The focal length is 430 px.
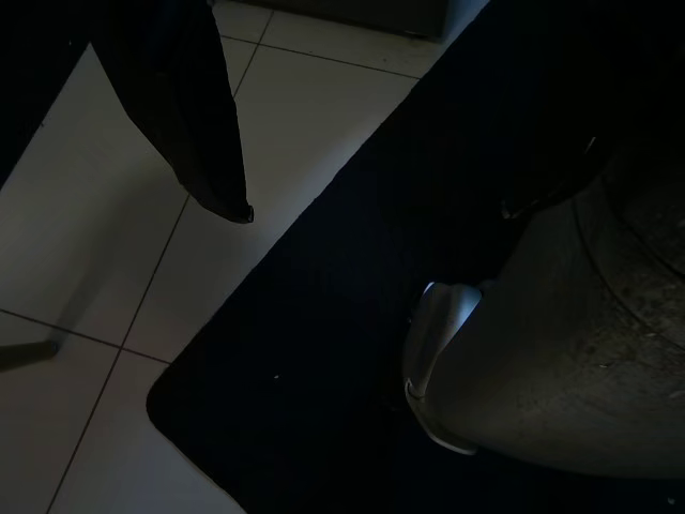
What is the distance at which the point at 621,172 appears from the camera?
0.349ft

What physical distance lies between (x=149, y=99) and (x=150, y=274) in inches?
25.63

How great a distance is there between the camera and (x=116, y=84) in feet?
0.243

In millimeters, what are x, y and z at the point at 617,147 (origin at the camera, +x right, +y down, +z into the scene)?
(49, -19, 77)

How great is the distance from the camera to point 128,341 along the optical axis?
25.87 inches

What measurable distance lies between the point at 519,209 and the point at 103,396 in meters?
0.661

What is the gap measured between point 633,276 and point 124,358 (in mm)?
644

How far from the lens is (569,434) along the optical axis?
0.149 m

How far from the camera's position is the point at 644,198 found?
0.342ft

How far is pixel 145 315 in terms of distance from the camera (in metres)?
0.660

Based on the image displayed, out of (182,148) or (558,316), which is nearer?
(182,148)

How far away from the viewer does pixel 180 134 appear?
0.080 metres

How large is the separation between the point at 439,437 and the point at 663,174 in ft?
0.806

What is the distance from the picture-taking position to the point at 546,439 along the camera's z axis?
0.159 m

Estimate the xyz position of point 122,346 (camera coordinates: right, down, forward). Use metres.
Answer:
(-0.322, 0.138, 0.632)

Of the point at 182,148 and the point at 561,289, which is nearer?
the point at 182,148

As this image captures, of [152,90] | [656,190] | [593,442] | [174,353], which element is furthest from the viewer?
[174,353]

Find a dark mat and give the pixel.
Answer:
[320, 352]
